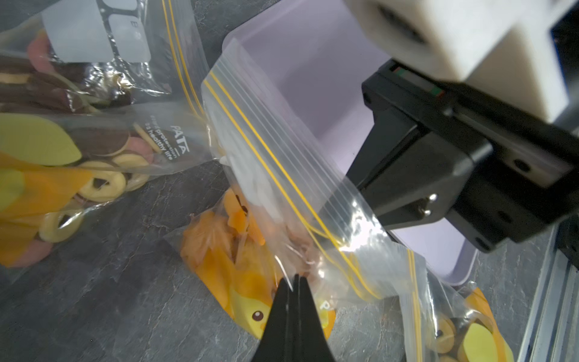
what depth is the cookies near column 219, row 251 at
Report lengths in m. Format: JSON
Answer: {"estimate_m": 0.151}
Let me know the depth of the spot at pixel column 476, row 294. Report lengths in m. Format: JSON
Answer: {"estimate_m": 0.221}
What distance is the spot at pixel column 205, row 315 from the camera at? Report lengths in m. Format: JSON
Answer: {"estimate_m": 0.170}
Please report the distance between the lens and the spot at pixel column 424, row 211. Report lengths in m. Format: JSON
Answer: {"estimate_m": 0.103}
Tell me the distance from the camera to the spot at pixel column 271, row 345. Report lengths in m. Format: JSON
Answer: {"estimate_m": 0.059}
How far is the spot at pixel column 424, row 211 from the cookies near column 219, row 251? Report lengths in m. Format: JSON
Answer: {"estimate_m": 0.136}
